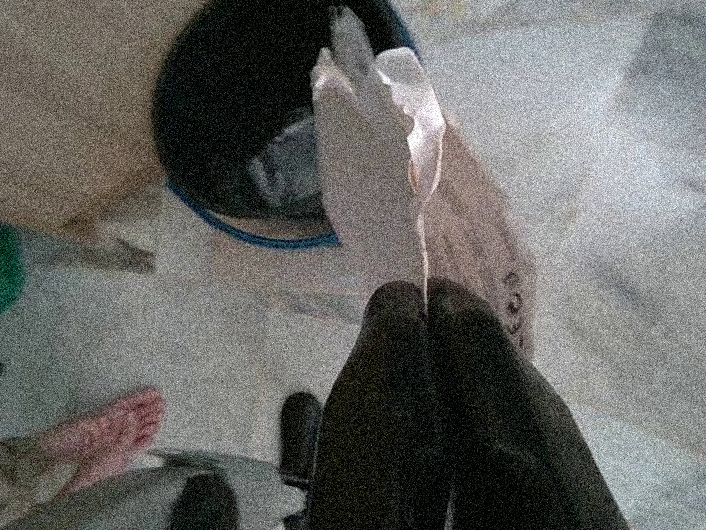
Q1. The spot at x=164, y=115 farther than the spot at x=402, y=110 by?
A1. 0.421 m.

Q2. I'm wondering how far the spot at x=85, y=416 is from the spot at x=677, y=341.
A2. 0.916 m.

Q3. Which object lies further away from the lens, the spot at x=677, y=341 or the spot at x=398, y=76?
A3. The spot at x=677, y=341.

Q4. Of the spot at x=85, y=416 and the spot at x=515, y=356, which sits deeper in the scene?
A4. The spot at x=85, y=416.

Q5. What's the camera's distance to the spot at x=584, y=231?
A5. 0.666 m.

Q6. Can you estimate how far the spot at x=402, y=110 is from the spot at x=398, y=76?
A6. 0.011 m.

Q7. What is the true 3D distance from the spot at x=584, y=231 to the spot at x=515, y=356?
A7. 0.684 m.

